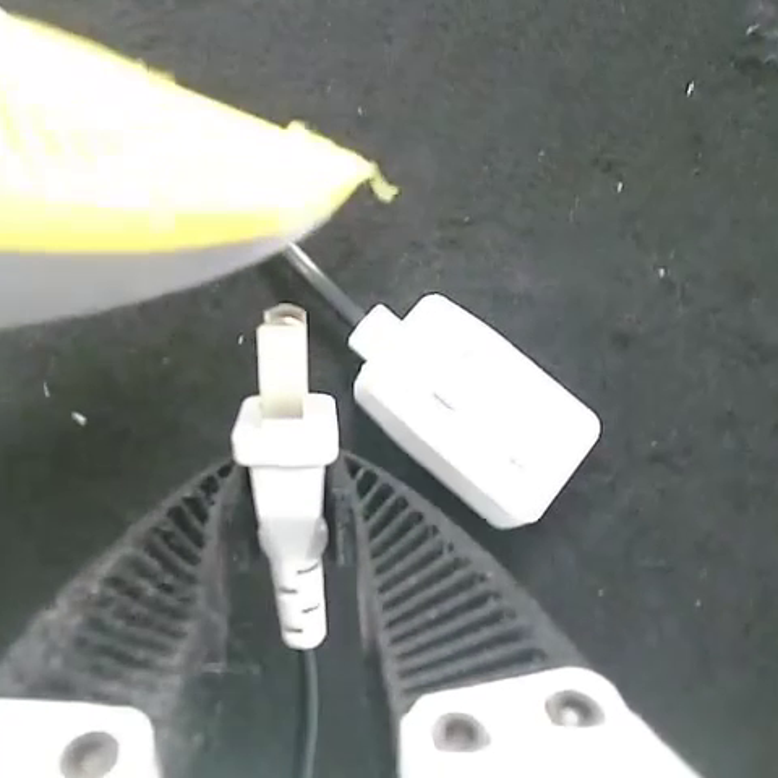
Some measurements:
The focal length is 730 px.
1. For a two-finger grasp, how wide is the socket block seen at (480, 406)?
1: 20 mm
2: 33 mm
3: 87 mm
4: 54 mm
2: 33 mm
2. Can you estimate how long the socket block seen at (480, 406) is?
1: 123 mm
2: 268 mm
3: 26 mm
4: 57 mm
4: 57 mm
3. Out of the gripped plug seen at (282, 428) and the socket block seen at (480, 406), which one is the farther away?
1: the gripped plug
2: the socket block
2: the socket block
